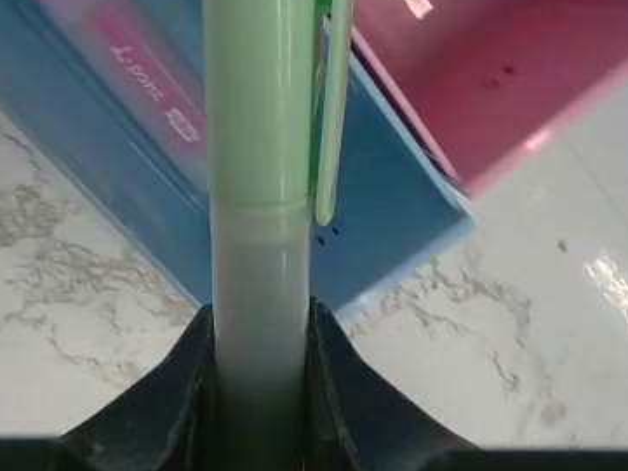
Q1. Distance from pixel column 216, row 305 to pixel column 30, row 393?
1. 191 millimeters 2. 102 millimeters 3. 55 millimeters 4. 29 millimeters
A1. 1

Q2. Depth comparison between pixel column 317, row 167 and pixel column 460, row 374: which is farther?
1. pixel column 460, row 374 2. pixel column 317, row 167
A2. 1

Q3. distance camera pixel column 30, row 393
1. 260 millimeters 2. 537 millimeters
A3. 1

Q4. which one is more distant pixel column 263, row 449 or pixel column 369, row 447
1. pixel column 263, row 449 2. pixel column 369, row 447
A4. 1

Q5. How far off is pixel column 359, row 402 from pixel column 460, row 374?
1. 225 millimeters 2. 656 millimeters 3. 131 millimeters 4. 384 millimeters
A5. 1

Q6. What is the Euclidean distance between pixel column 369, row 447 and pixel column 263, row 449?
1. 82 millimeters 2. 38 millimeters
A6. 2

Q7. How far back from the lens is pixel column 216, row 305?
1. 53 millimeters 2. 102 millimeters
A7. 2

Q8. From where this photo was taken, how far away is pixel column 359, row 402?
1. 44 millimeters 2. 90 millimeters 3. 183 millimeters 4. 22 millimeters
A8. 2

